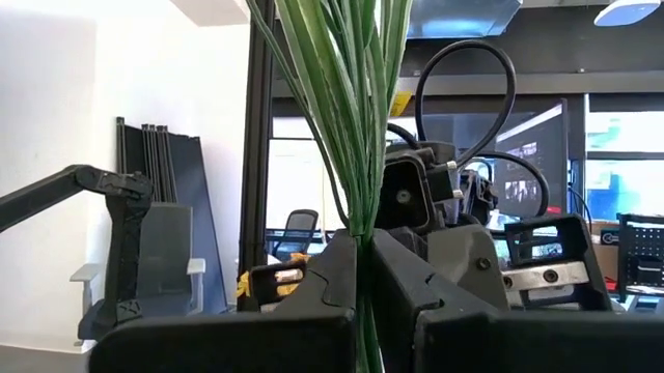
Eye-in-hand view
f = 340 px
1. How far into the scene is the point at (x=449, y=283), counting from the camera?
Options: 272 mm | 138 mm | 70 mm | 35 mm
70 mm
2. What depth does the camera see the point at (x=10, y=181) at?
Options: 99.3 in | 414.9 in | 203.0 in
99.3 in
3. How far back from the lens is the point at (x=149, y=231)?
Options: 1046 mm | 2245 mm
2245 mm
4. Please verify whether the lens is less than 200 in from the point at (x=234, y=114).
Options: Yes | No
Yes
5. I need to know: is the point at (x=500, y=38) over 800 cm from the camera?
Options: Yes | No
No
